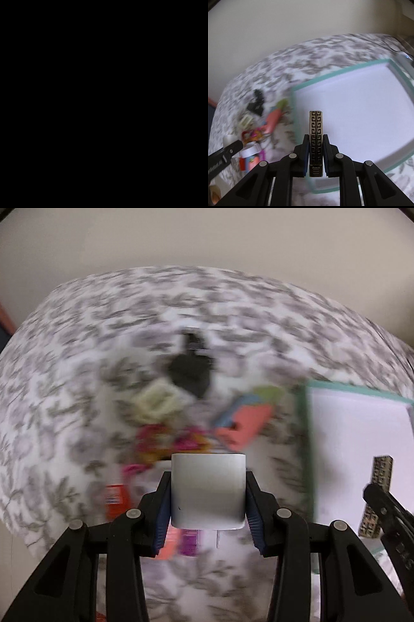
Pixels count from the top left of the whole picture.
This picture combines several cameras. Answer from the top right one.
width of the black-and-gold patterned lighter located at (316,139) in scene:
1.3 centimeters
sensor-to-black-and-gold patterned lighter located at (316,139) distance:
10.3 centimeters
